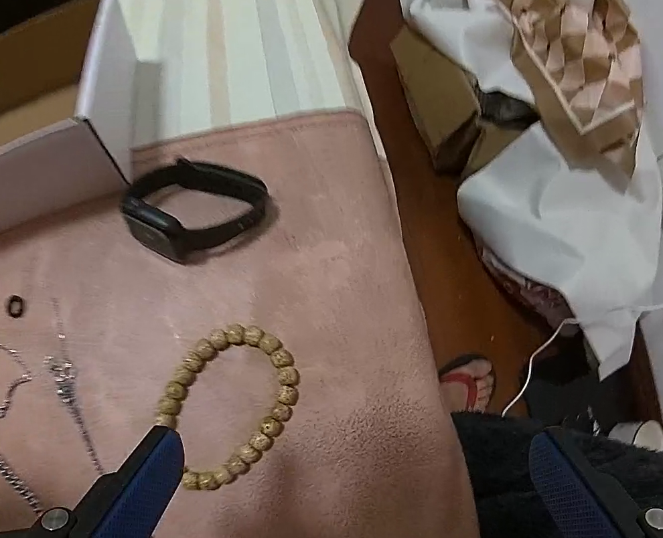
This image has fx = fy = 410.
**Give an estimate of the distance between pixel (65, 504) and pixel (193, 505). Answer in cm. No need to be exact. Format: JSON**
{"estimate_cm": 8}

**How far away does pixel (643, 59) sit from the point where this was shot? Answer in cm. No need to be exact. Format: JSON**
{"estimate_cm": 47}

**is pixel (292, 332) further away than 49 centimetres from cam
Format: JSON**
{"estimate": false}

**How far away from the viewer does pixel (588, 311) sit? Answer in cm. No need to be exact. Format: JSON**
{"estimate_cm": 50}

**Quick one: depth of pixel (572, 11)? Answer in cm. No need to be exact. Format: JSON**
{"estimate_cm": 49}

**What's the depth of pixel (193, 505) in this frame? Answer in cm. No need to be exact. Format: JSON**
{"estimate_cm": 17}

